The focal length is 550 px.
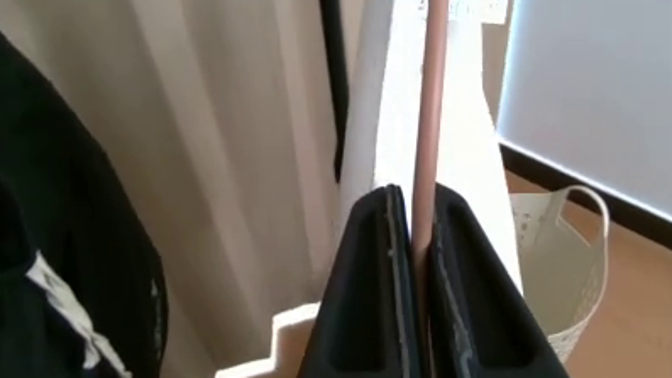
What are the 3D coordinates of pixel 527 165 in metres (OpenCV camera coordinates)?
(0.542, -0.069, 1.524)

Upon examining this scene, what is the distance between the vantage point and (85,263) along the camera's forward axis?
0.514 metres

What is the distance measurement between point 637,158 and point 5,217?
1314 mm

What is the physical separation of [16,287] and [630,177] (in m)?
1.345

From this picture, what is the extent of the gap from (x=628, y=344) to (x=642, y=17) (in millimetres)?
728

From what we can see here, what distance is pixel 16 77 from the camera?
0.450 m

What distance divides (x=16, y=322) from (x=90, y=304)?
146 mm

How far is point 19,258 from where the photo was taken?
0.353m

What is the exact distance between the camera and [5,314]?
346mm

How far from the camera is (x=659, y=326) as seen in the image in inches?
48.74

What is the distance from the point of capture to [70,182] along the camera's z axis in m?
0.508

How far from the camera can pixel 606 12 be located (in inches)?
46.05

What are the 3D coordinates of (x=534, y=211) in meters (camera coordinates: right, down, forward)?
(0.429, 0.046, 1.157)

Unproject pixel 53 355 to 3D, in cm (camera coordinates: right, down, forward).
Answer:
(-20.7, 12.2, 40.5)

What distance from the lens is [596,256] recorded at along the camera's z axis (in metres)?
1.026

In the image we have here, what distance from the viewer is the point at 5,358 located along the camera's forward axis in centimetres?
34.0
